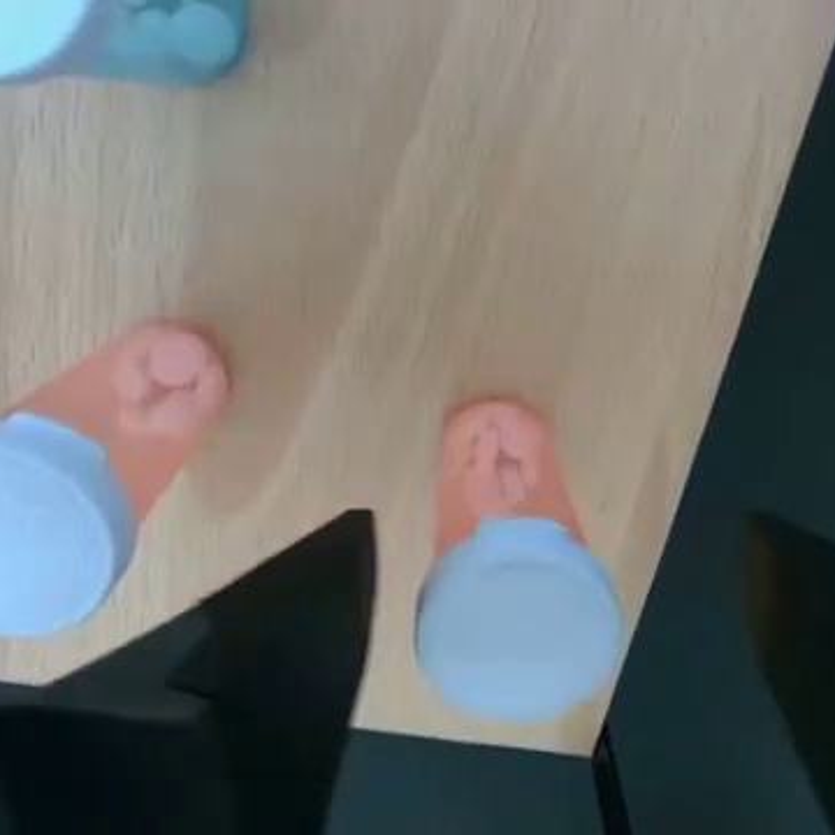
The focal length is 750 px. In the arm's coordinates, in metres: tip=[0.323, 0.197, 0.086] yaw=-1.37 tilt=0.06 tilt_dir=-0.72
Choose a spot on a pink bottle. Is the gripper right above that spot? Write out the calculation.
Pink bottle: pixel (518, 606)
Spot straight below the gripper: (556, 555)
Error right in the picture ≈ -0.006 m
Error up in the picture ≈ 0.003 m
Picture right, in the arm's axes = (cos(yaw), sin(yaw)) = (cos(-1.37), sin(-1.37)) = (0.199, -0.980)
Picture up, in the arm's axes = (-sin(yaw), cos(yaw)) = (0.980, 0.199)
Move = error right × picture right + error up × picture up = -0.006 × (0.199, -0.980) + 0.003 × (0.980, 0.199) = (0.002, 0.006) m
Goal = tip + move = (0.323, 0.197) + (0.002, 0.006) = (0.325, 0.203) m
Distance to move = √(0.002² + 0.006²) = 0.006 m
Lined up (within 0.02 m)? 0.006 < 0.02, so yes
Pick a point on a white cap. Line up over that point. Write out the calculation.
White cap: pixel (3, 518)
Spot straight below the gripper: (556, 555)
Error right in the picture ≈ -0.064 m
Error up in the picture ≈ 0.017 m
Picture right, in the arm's axes = (cos(yaw), sin(yaw)) = (cos(-1.37), sin(-1.37)) = (0.199, -0.980)
Picture up, in the arm's axes = (-sin(yaw), cos(yaw)) = (0.980, 0.199)
Move = error right × picture right + error up × picture up = -0.064 × (0.199, -0.980) + 0.017 × (0.980, 0.199) = (0.004, 0.066) m
Goal = tip + move = (0.323, 0.197) + (0.004, 0.066) = (0.327, 0.263) m
Distance to move = √(0.004² + 0.066²) = 0.066 m
Lined up already (within 0.02 m)? 0.066 ≥ 0.02, so no
